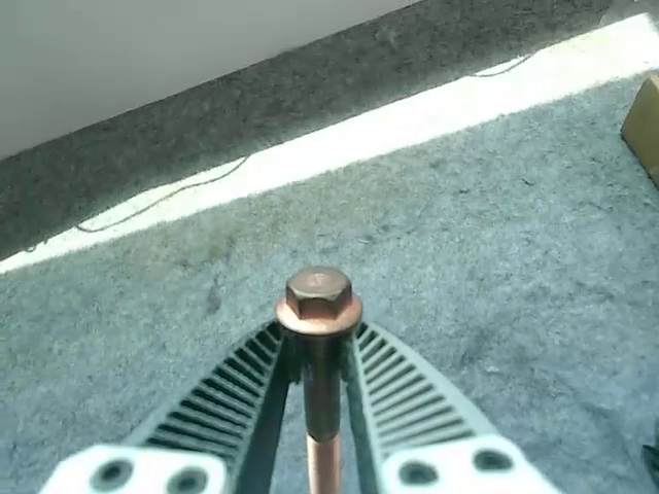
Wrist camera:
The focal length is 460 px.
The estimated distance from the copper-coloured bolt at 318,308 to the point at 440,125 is 283 millimetres.
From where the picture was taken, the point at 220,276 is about 336 millimetres away.
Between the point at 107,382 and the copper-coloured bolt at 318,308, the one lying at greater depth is the point at 107,382.
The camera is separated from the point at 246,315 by 317 millimetres.
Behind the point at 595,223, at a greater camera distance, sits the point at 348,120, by 84 millimetres.
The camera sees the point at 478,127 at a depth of 347 millimetres.
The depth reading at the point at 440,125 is 355 millimetres.
